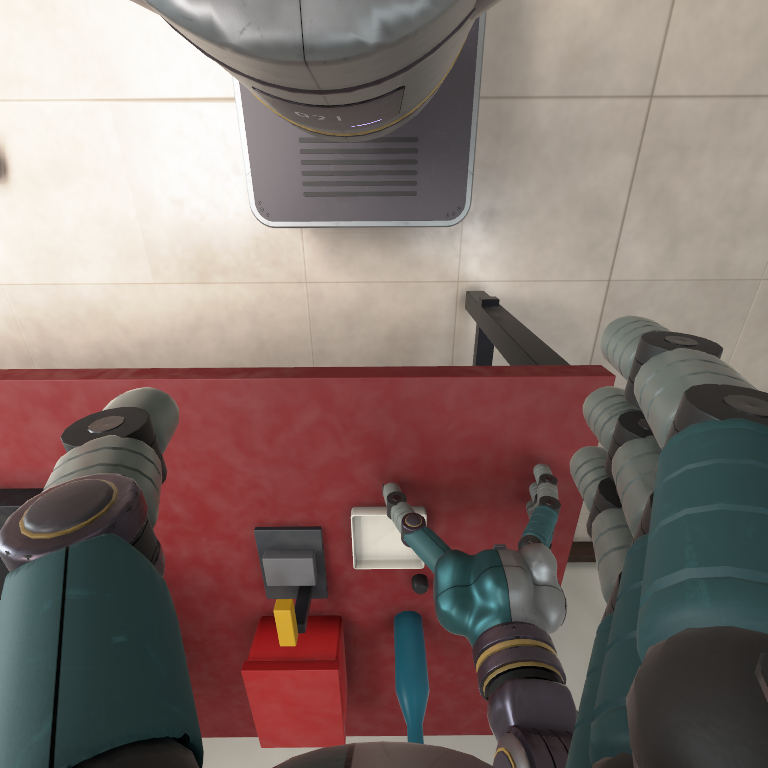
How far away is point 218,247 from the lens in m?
1.246

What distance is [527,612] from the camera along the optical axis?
406 mm

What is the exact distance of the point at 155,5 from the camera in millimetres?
250

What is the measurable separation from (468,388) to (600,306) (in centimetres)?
99.2

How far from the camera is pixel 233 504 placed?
684 millimetres

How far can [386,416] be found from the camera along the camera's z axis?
612 mm

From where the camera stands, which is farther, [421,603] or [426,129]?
[426,129]

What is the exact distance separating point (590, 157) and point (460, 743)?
1.754m

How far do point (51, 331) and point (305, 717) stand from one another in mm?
1426

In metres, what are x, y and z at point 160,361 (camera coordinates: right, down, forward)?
(-0.800, -0.081, 1.406)

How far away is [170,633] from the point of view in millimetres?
93

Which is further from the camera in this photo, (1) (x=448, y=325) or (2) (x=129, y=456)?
(1) (x=448, y=325)

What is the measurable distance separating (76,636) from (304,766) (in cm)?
7.0

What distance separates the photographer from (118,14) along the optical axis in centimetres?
100.8

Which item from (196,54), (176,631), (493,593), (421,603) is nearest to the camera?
(176,631)

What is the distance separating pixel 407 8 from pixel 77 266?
4.710ft

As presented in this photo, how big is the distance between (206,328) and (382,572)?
102.0 centimetres

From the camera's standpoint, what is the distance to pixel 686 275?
1.289 metres

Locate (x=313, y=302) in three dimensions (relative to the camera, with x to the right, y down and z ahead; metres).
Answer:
(-0.237, -0.274, 1.320)

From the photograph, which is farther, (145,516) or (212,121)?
(212,121)

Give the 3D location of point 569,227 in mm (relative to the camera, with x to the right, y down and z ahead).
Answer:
(579, -489, 1226)

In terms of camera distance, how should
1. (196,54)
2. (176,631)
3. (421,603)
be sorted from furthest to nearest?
(196,54) > (421,603) > (176,631)

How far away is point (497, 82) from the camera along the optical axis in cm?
107.1
